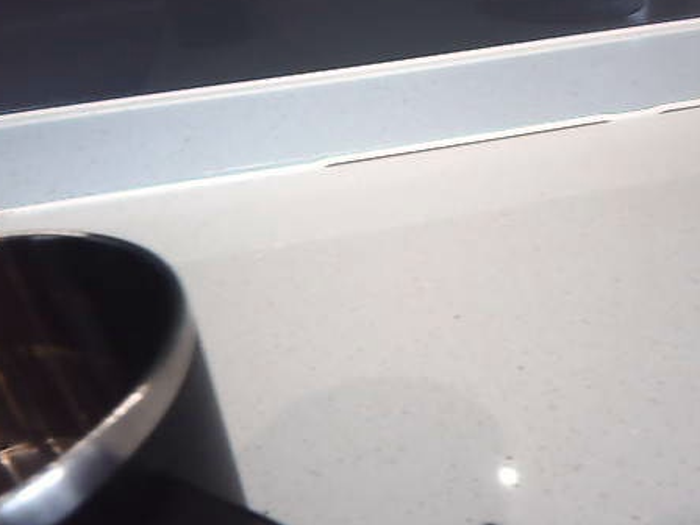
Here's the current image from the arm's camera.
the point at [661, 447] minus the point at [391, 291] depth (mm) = -103
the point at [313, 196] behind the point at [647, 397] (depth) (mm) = 186
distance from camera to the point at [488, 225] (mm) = 369
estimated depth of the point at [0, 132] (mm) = 433
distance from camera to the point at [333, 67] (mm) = 458
